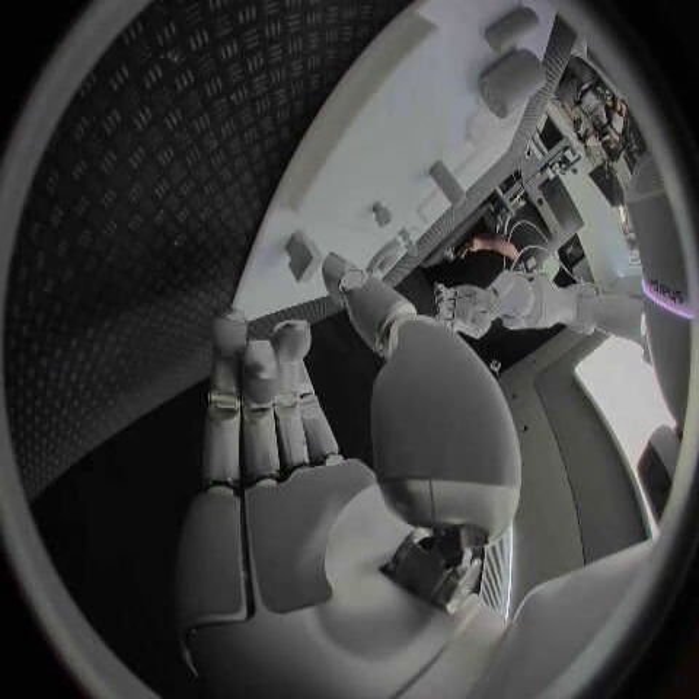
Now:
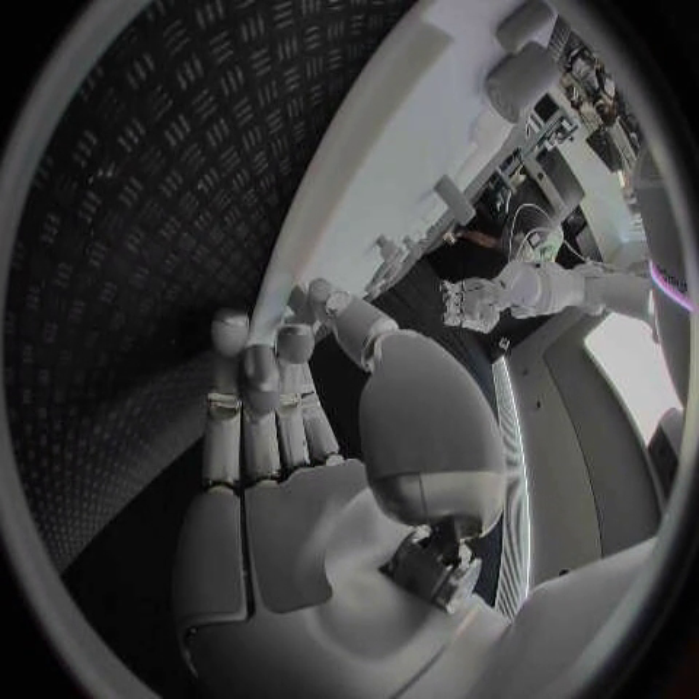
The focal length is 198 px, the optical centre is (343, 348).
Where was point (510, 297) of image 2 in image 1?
[502, 307]
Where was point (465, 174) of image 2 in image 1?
[462, 175]
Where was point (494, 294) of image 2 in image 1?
[487, 302]
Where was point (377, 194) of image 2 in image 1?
[374, 152]
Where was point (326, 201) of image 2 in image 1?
[330, 143]
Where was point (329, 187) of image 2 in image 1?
[333, 132]
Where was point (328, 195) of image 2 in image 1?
[332, 138]
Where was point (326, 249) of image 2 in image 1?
[326, 190]
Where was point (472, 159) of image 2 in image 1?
[469, 162]
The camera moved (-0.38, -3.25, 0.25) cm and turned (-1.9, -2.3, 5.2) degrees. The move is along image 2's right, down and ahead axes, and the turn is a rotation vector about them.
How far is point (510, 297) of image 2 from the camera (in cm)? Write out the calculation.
Match in image 1: (502, 307)
Lens distortion: too large to triangulate
Estimated depth ≈ 35.0 cm
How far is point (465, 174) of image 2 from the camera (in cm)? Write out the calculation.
Match in image 1: (462, 175)
Lens distortion: too large to triangulate
Estimated depth ≈ 18.7 cm
